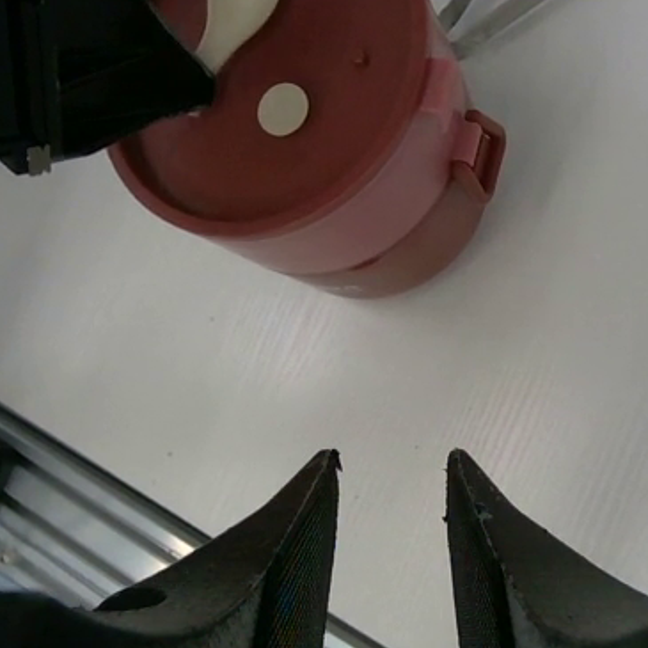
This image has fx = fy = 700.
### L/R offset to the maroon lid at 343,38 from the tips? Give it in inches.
0.8 in left

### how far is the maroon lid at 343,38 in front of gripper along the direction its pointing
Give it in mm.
about 190 mm

